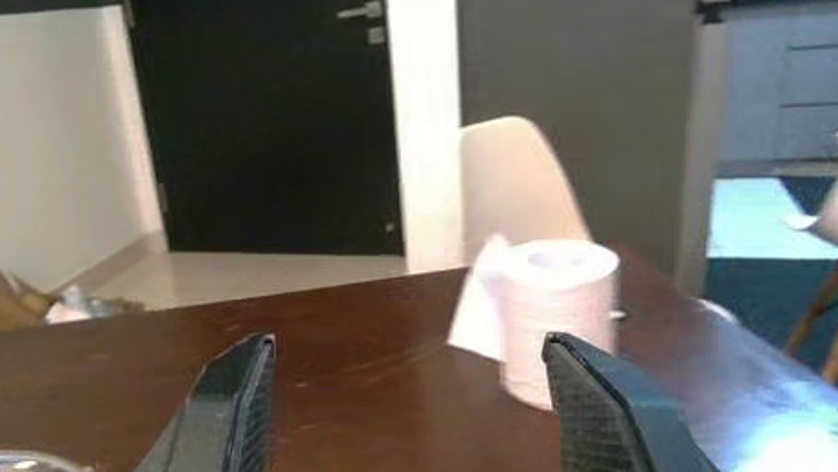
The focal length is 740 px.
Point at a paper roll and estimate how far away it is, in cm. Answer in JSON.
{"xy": [555, 284], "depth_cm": 47.4}
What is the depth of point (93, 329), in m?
0.790
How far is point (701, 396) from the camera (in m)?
0.501
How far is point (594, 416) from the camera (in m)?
0.091
